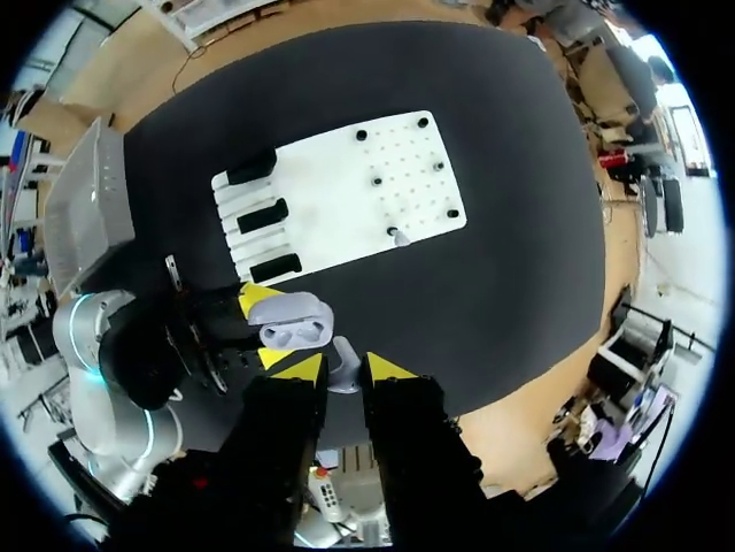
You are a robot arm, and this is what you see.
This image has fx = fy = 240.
Compute the depth of the spot at pixel 280,154 in camera coordinates. Use centimeters. -> 26.0cm
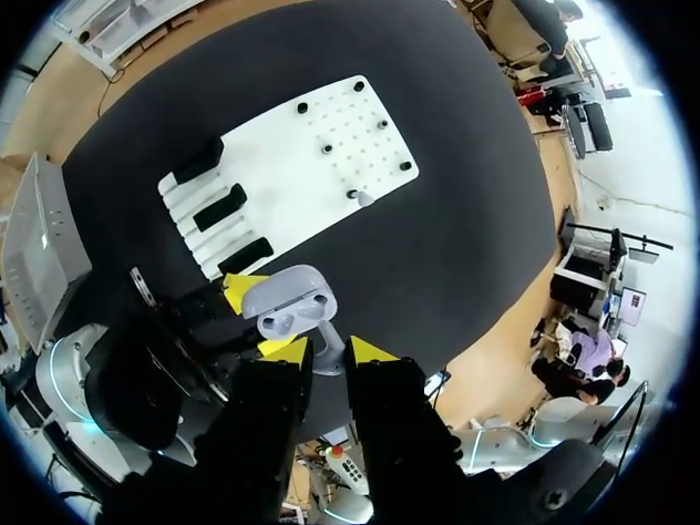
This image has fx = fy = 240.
Compute the depth of the spot at pixel 391,301 in camera coordinates. Use centimeters. -> 32.0cm
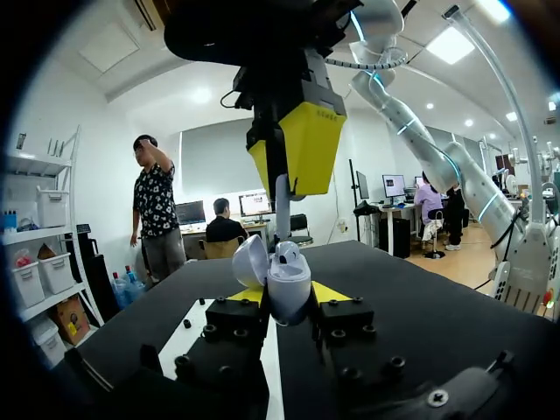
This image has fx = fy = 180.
Compute the depth of the pale earbud located at 282,199 in camera coordinates. Use centimeters. -> 8.6cm
